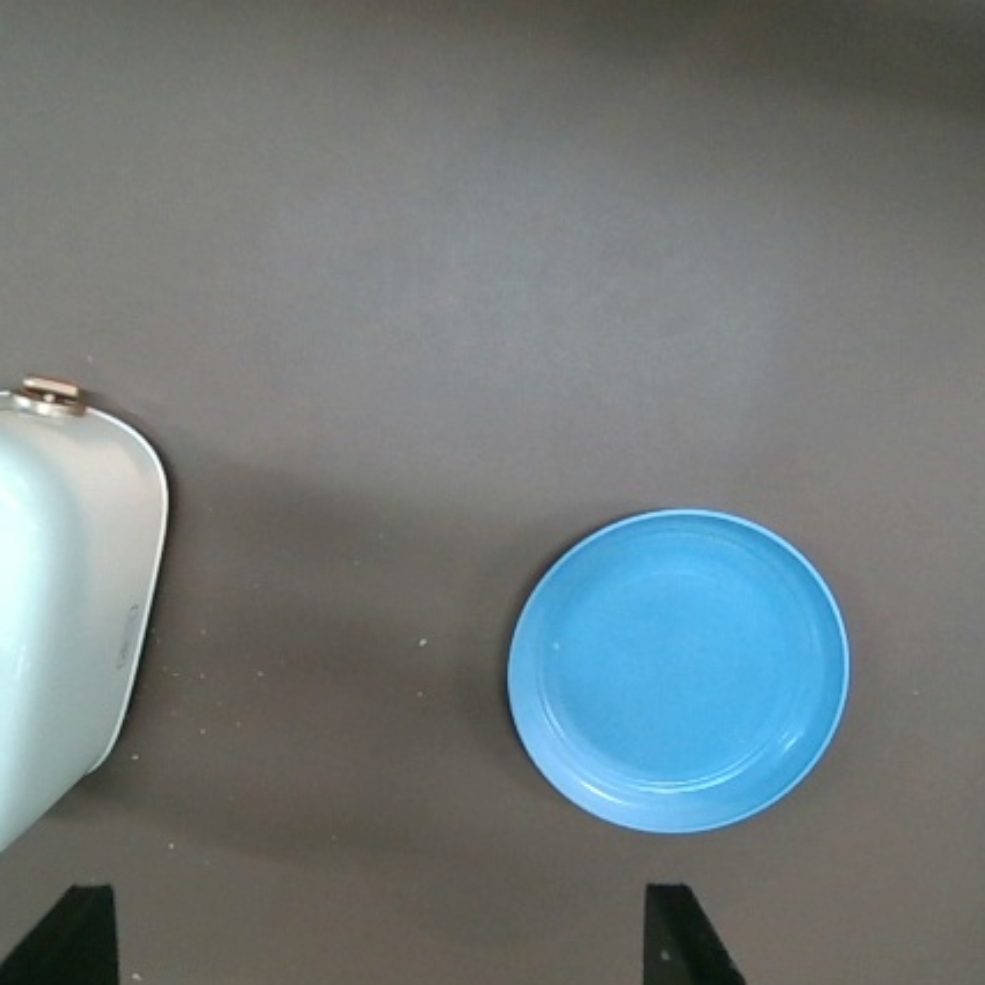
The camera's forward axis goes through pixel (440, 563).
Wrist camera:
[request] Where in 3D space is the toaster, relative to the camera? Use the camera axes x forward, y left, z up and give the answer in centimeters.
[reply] (39.2, 17.5, -1.7)
